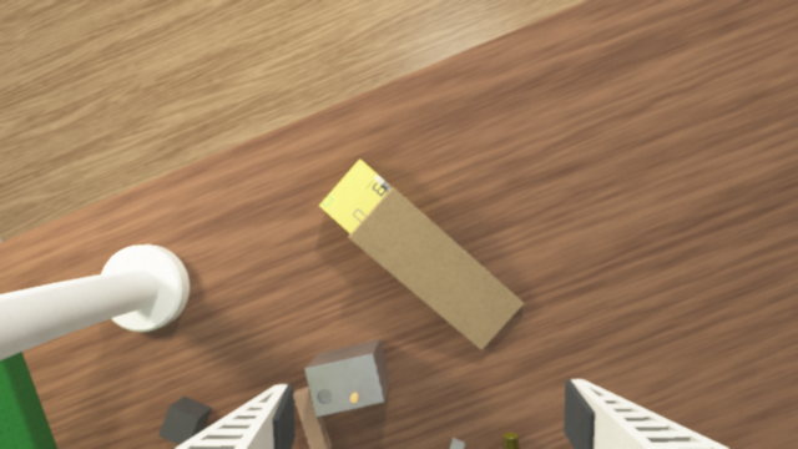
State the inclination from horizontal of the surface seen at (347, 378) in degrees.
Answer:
0°
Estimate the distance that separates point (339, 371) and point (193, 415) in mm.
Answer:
169 millimetres
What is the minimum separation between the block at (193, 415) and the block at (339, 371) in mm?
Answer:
127 millimetres
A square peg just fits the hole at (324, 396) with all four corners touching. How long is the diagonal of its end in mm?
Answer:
14 millimetres
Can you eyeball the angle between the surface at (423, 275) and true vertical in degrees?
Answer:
76°
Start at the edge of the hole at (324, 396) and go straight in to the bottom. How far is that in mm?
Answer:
6 millimetres
